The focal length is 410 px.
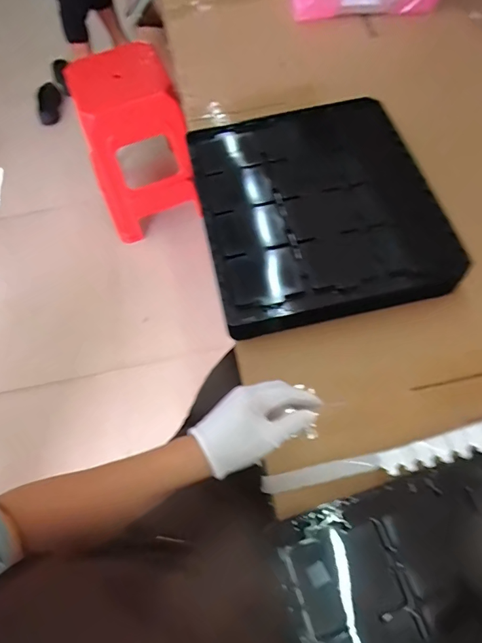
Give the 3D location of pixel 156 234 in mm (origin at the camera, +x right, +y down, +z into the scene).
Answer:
(-322, -334, 1557)

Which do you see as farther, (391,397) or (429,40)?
(429,40)

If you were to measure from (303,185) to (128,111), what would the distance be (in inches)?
30.54

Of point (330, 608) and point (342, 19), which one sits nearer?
point (330, 608)

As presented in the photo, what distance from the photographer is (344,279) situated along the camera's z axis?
0.558 metres

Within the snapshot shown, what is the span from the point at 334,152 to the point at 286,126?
10.0 centimetres

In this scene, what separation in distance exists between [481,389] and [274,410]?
29.7 cm

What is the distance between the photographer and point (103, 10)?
5.598 feet

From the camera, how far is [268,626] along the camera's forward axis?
38.4cm

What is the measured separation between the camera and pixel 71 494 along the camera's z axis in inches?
15.70

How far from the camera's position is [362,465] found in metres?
0.474

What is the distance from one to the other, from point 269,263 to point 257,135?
239mm

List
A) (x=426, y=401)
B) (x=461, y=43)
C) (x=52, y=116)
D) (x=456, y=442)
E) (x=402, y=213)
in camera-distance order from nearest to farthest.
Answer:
(x=456, y=442)
(x=426, y=401)
(x=402, y=213)
(x=461, y=43)
(x=52, y=116)

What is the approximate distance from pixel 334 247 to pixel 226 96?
1.672 ft

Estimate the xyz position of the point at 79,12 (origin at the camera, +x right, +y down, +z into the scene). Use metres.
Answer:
(-0.599, -1.145, 1.511)

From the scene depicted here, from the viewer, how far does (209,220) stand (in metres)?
0.614

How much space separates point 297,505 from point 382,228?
393 mm

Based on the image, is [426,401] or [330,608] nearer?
[330,608]

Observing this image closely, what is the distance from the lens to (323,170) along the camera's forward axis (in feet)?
2.041

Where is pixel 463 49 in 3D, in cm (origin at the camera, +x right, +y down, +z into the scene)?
(44.5, -54.4, 81.5)

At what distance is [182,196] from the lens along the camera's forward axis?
4.695ft

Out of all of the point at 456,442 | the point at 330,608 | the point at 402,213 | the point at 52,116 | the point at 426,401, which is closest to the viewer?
the point at 330,608

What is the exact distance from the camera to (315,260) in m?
0.574
